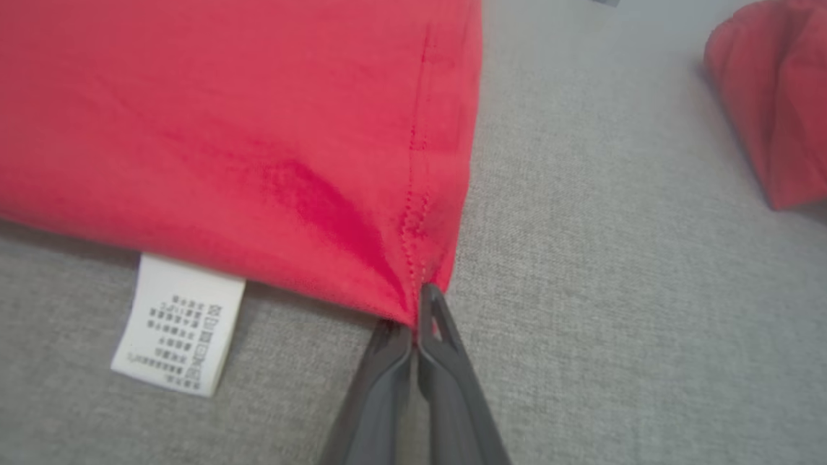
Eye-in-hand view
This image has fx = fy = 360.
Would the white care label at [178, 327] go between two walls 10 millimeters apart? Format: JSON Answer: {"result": false}
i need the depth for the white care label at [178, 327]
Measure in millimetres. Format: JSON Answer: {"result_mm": 86}
